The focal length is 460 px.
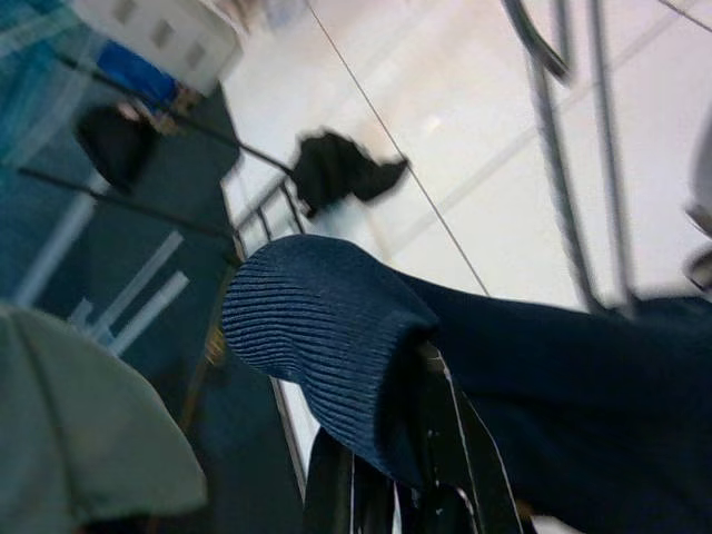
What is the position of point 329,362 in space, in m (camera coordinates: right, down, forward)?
(-0.005, 0.015, 0.069)

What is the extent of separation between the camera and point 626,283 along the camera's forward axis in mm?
731

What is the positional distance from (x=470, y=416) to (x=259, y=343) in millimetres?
40

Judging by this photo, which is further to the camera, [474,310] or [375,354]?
[474,310]

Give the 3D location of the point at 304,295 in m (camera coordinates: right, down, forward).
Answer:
(-0.010, 0.005, 0.078)

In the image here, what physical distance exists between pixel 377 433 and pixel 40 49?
858 mm

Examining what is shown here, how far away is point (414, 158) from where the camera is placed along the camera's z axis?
1.14 metres

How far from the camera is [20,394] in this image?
1.338 feet

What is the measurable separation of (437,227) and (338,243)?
3.157ft

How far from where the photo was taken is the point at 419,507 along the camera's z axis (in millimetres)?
61

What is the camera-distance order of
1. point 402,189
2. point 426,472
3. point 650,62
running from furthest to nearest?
point 402,189
point 650,62
point 426,472

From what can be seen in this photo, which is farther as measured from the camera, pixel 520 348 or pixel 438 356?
pixel 520 348

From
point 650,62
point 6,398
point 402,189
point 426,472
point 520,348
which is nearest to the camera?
point 426,472

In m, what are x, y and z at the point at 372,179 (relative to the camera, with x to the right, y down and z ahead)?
(0.030, -0.223, 1.158)

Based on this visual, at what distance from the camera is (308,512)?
6.4 cm

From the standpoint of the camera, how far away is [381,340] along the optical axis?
0.07 m

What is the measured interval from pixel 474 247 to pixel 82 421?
755 mm

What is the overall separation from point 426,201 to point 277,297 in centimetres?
102.3

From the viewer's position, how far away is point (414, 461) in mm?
65

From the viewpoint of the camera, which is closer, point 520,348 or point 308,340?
point 308,340

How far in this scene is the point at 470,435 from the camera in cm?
6.7

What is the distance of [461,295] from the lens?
0.11 m
